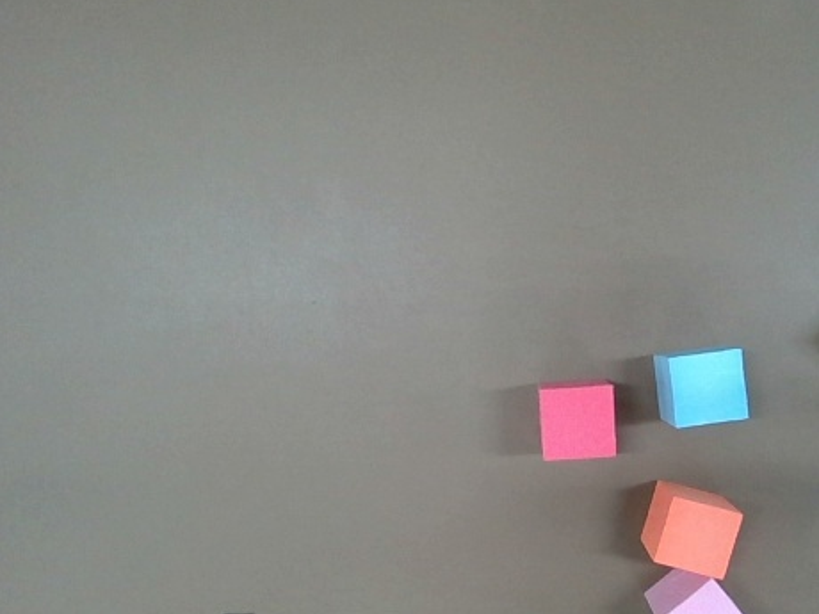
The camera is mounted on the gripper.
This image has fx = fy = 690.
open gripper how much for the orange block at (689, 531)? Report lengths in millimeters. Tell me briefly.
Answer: 76 millimeters wide.
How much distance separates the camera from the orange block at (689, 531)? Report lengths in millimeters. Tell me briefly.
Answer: 581 millimeters, roughly.
